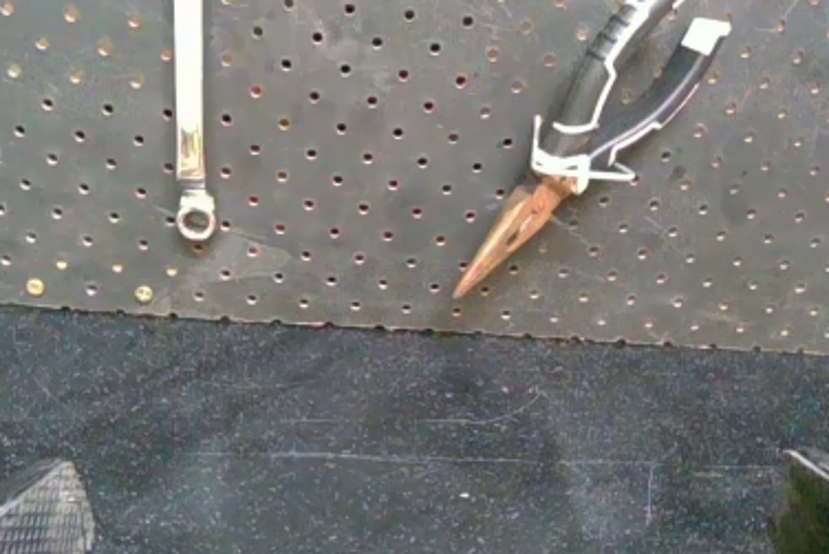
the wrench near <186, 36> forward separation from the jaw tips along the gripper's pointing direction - 24 cm
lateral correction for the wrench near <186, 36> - Left
